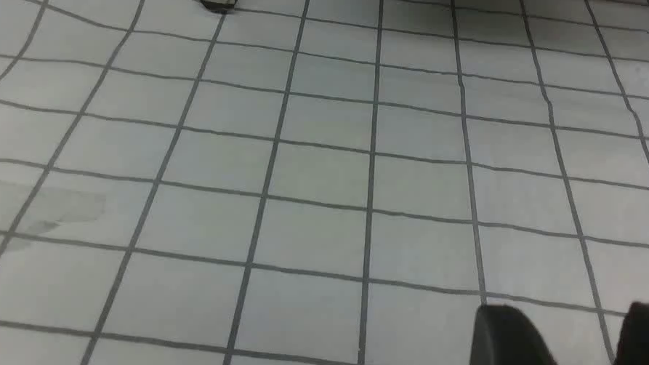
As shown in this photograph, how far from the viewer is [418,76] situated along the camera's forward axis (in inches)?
14.74

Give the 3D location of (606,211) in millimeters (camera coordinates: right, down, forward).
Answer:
(130, 14, 306)

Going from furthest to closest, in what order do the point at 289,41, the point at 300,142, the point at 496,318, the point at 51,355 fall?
the point at 289,41 → the point at 300,142 → the point at 51,355 → the point at 496,318

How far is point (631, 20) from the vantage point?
44.0 centimetres

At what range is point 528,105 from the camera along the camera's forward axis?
0.362 m

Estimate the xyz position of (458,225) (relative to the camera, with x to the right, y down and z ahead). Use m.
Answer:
(0.060, 0.019, 0.292)

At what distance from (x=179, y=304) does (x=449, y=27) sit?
0.257 meters

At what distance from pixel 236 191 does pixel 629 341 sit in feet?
0.682

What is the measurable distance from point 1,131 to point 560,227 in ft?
0.864

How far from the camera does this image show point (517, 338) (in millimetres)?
102

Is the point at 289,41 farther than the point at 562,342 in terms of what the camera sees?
Yes

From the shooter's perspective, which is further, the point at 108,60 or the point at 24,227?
the point at 108,60

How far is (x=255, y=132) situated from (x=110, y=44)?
0.111m

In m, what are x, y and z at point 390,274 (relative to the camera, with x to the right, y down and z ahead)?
(0.027, 0.038, 0.269)

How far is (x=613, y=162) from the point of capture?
0.332 m

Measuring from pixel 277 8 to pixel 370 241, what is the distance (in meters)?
0.198

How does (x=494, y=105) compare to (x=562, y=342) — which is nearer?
(x=562, y=342)

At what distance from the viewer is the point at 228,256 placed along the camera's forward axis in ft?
0.881

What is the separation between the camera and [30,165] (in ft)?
0.975

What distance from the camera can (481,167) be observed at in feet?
1.053

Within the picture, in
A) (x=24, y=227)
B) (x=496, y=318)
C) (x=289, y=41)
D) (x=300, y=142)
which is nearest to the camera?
(x=496, y=318)

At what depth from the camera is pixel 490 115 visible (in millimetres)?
353
